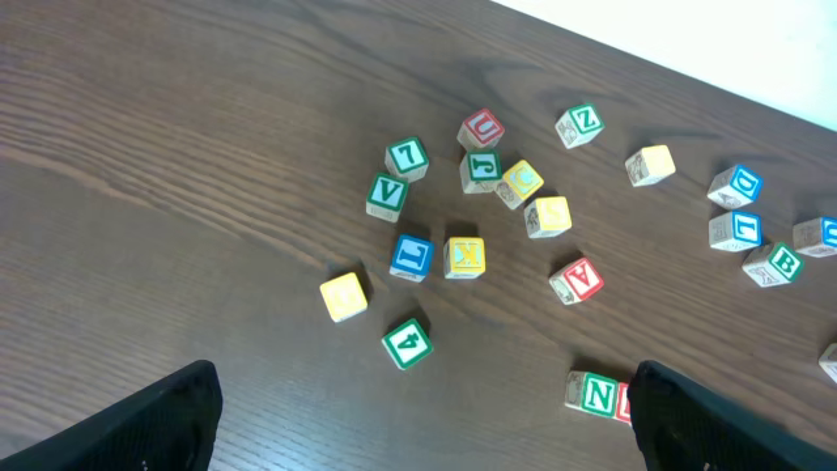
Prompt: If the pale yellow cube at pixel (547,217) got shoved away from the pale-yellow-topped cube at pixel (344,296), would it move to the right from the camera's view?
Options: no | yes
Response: yes

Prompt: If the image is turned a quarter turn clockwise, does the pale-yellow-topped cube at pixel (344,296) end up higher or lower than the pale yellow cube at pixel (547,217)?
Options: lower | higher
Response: higher

